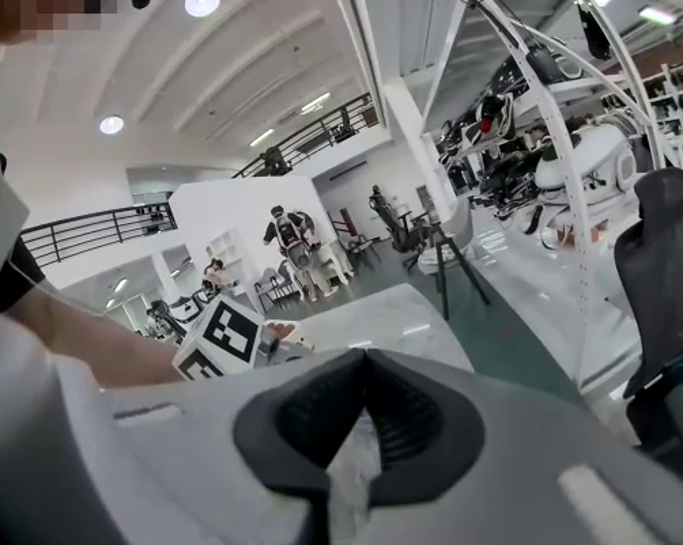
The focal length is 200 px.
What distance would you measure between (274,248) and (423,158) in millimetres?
3315

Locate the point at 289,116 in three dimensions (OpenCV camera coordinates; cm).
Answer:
(-225.1, -615.1, 675.3)

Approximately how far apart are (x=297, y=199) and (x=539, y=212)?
380.1cm

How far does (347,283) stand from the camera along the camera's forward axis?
3706mm

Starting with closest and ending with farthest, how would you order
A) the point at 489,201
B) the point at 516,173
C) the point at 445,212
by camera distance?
the point at 516,173 → the point at 489,201 → the point at 445,212

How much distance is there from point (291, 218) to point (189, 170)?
6.144 meters

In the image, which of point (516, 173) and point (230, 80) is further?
point (230, 80)

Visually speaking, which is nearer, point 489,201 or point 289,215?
point 489,201

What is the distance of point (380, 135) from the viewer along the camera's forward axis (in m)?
4.185

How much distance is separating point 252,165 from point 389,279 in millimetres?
5392

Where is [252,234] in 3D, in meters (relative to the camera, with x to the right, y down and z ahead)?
(-1.932, -0.788, 4.239)

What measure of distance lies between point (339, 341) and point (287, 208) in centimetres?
377.0

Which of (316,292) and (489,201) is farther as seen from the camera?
(316,292)

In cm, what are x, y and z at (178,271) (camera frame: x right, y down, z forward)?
(-562.5, 8.4, 624.4)

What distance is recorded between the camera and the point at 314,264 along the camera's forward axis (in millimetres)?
3649

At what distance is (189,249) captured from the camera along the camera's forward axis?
15.969 ft

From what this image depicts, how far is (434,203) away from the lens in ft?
7.848

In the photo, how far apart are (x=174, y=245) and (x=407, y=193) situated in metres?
6.462

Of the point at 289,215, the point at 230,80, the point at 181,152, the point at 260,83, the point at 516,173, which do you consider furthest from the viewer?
the point at 181,152

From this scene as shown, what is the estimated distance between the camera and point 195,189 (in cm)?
430.1

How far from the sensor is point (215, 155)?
21.499 feet

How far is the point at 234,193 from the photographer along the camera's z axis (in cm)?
406.0

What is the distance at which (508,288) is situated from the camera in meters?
1.368
